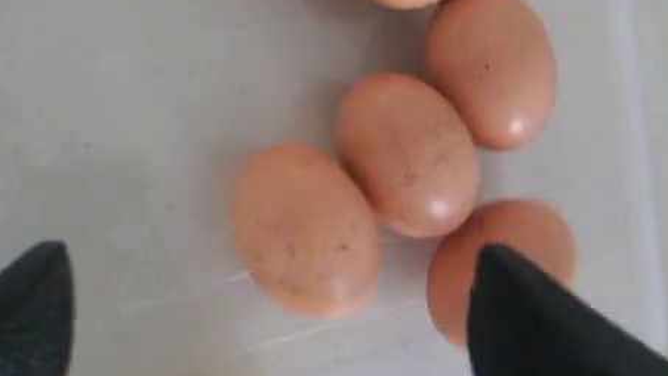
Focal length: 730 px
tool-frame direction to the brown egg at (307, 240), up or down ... Down
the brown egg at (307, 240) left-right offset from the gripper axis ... Right by 9 millimeters
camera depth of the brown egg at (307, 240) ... 209 millimeters
